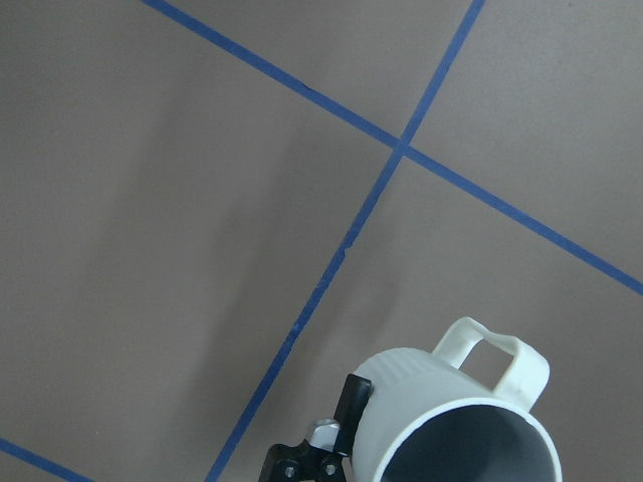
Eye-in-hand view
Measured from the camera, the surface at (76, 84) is 385 millimeters away.
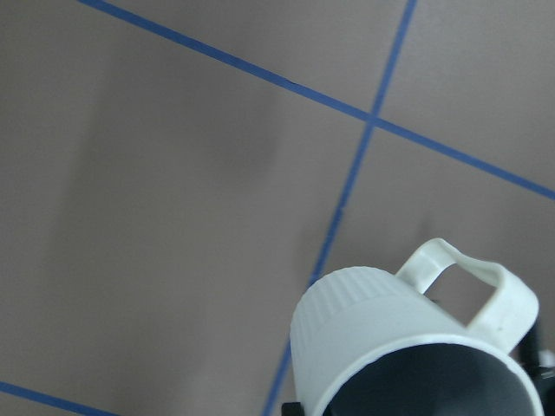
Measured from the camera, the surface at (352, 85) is 436 millimeters away.
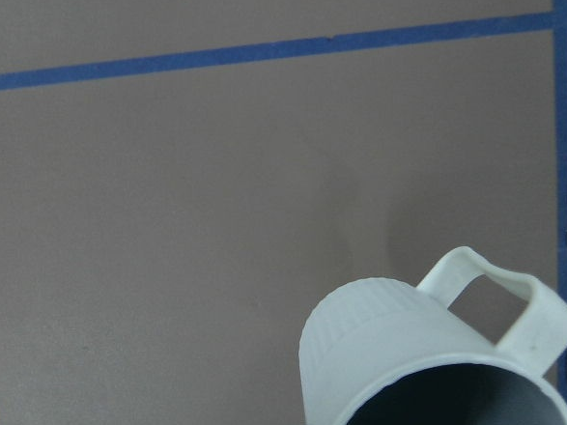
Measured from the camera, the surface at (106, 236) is 292 millimeters away.
